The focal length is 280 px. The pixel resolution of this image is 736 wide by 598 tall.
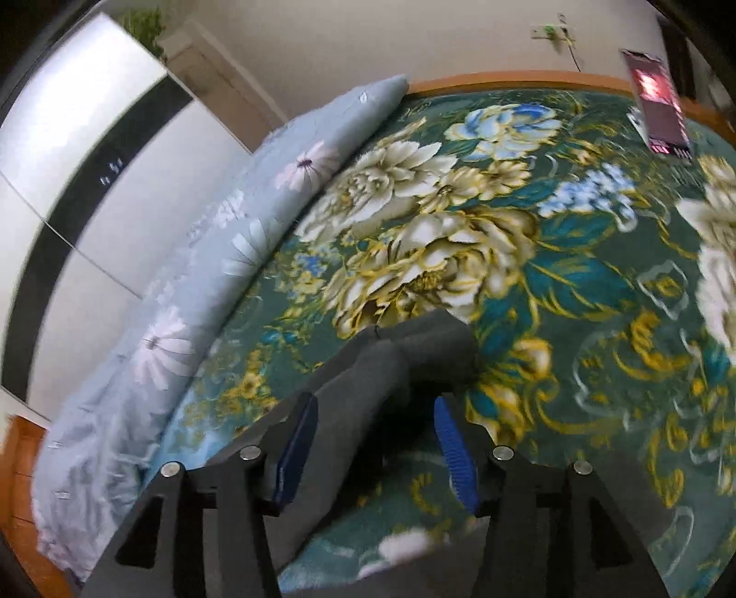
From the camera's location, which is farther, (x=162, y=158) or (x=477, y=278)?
(x=162, y=158)

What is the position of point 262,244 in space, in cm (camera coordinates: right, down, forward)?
(-18.8, -13.6, 44.7)

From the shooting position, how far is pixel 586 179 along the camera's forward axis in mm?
214

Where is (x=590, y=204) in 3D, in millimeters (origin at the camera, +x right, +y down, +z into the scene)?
(216, -119, 203)

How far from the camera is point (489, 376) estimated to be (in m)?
0.196

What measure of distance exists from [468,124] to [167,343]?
0.653m

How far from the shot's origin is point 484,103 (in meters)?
0.378

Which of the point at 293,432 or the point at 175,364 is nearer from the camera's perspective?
the point at 293,432

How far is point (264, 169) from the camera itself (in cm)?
60.6

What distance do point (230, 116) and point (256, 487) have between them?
115.09 inches

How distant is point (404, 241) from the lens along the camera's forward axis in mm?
313

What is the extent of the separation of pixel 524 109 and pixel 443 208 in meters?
0.268

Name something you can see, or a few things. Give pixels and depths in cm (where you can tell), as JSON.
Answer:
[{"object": "pink box", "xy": [658, 106]}, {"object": "green flowered blanket", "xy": [575, 258], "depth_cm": 19.4}, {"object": "ribbed cuff", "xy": [433, 345], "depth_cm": 18.2}]

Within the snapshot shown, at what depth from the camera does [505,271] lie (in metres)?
0.227

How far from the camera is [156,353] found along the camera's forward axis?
0.426 metres

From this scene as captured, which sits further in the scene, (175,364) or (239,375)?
(175,364)

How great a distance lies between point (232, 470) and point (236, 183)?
38.13 inches

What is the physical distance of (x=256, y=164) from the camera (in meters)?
0.741
